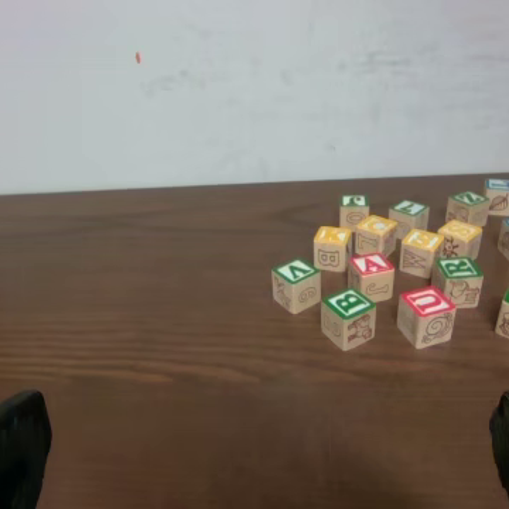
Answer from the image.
- forward gap from the fingertips along the approach axis to the block seen at (427, 310): 8.0 inches
- the wooden cube seen at (349, 310) from gripper fingertips: 9.5 inches
- the block seen at (427, 310) left-right relation to gripper: right
